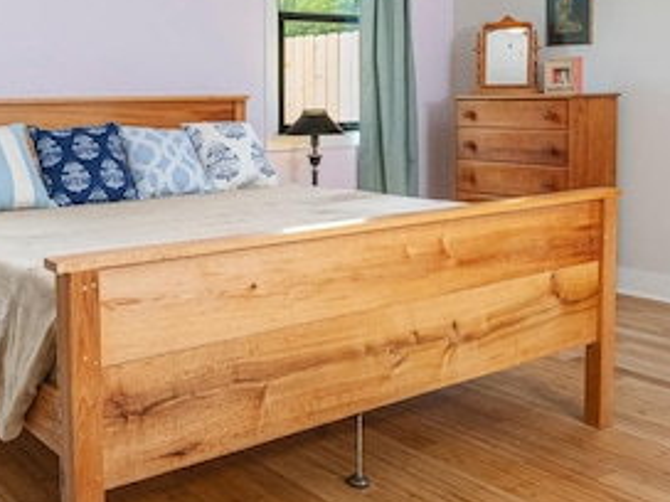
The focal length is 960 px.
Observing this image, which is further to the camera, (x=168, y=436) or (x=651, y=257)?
(x=651, y=257)

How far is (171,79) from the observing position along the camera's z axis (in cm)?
463

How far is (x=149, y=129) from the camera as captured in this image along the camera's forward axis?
162 inches

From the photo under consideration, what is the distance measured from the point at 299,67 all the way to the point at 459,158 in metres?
1.03

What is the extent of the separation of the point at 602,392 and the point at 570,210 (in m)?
0.60

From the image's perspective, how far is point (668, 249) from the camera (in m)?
5.12

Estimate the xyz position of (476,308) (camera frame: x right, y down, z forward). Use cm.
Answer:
(39, 17, 280)

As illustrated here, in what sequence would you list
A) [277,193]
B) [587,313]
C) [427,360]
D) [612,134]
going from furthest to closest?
[612,134]
[277,193]
[587,313]
[427,360]

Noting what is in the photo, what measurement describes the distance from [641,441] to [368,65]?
2.94 meters

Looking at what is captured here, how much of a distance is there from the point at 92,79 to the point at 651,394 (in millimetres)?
2681

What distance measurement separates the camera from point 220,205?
360 centimetres

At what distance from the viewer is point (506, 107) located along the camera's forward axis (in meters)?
5.25

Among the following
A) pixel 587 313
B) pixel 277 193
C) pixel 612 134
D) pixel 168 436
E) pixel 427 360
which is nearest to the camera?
pixel 168 436

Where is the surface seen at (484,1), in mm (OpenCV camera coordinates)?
(851, -1462, 5834)

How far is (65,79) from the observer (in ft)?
13.9

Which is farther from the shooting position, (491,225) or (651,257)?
(651,257)

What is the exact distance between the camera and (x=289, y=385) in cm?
228

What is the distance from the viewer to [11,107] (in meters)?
3.89

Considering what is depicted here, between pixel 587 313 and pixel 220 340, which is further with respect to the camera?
pixel 587 313

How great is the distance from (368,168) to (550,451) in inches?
108

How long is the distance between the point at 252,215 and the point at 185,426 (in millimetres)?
1360

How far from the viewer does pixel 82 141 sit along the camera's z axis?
12.2 ft

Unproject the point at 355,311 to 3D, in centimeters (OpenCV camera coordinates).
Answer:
(5, 15, 243)
